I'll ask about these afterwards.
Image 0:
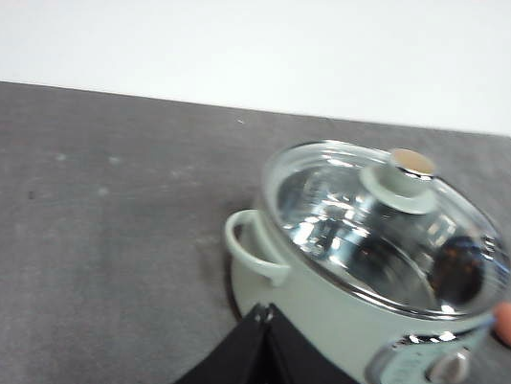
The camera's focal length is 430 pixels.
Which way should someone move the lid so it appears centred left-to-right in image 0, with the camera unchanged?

left

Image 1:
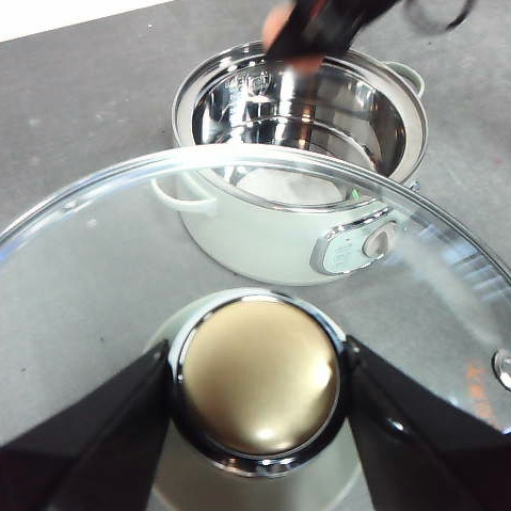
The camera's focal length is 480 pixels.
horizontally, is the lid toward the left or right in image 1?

left

